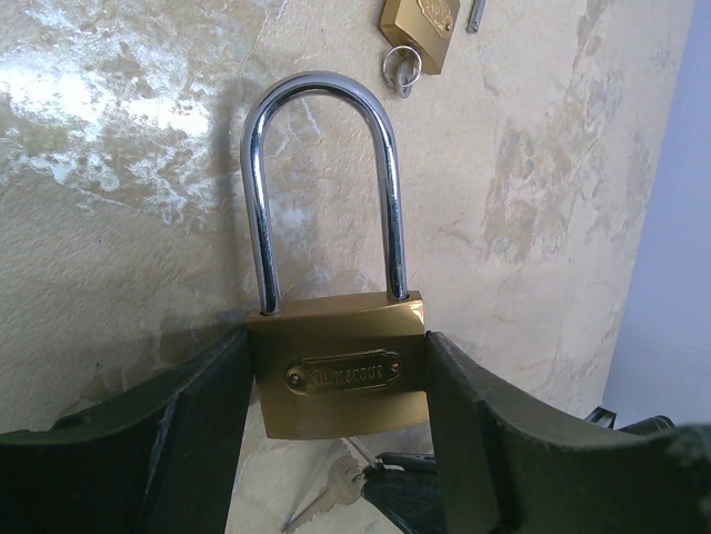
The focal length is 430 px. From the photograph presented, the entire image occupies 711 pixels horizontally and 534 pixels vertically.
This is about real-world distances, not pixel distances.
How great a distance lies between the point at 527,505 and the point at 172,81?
126 mm

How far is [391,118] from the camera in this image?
7.09 inches

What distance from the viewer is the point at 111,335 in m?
0.120

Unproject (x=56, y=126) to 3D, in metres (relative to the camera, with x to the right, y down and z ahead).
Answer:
(-0.072, -0.034, 0.101)

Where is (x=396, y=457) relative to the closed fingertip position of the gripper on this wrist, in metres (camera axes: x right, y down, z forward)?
(0.022, 0.050, 0.024)

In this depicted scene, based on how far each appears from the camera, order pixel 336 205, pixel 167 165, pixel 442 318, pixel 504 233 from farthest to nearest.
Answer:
pixel 504 233, pixel 442 318, pixel 336 205, pixel 167 165

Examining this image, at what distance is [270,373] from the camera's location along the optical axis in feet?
0.453

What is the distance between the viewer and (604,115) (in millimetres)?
355

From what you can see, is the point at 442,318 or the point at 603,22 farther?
the point at 603,22

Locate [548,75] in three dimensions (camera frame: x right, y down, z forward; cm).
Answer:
(11.7, -12.3, 27.1)

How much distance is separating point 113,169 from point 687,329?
0.656 meters

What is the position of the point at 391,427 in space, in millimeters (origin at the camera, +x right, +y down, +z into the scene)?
(10, 53, 145)

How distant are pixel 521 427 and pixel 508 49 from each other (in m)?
0.223

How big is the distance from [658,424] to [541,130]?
186 mm

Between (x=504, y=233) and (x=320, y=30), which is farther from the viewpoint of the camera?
(x=504, y=233)

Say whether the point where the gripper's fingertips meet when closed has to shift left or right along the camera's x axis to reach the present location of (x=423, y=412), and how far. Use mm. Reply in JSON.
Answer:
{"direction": "right", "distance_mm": 29}

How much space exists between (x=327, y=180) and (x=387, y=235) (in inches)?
1.69

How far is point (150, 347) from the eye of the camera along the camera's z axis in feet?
0.421

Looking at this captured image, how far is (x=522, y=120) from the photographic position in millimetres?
259

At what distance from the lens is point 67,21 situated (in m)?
0.099

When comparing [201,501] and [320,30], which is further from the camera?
[320,30]

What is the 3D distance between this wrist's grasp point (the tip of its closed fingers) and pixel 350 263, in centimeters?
4.3

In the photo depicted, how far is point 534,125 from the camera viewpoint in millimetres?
272

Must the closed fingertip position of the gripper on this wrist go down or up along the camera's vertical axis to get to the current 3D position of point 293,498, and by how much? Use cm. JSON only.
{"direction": "down", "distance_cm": 7.5}

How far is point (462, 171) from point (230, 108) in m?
0.132

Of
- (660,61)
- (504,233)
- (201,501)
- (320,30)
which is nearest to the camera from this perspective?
(201,501)

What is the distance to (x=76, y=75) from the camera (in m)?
0.102
